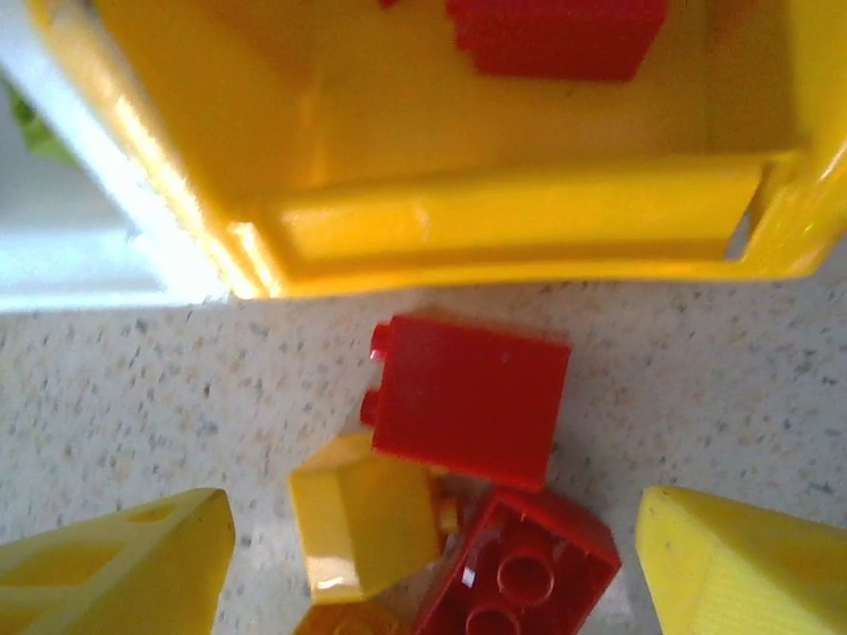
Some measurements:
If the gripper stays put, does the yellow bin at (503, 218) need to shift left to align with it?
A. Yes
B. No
A
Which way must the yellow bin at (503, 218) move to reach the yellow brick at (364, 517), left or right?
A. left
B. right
A
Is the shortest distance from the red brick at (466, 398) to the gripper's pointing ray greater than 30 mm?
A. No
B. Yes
A
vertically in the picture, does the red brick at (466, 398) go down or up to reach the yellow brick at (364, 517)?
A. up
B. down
B
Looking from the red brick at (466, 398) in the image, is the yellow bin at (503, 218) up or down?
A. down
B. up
B
